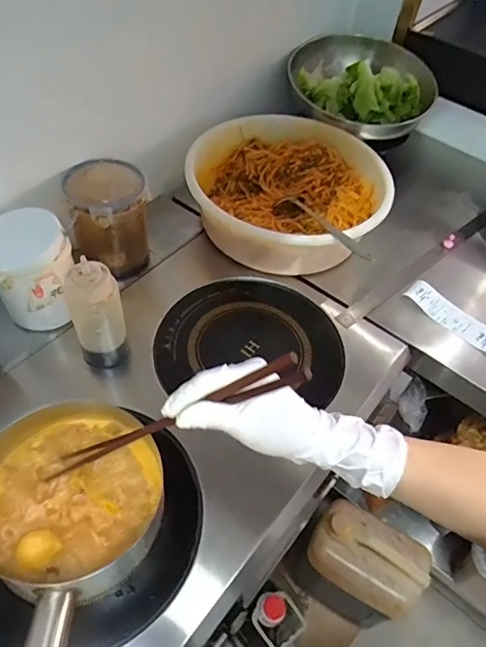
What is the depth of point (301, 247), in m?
0.801
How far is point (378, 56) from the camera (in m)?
0.922
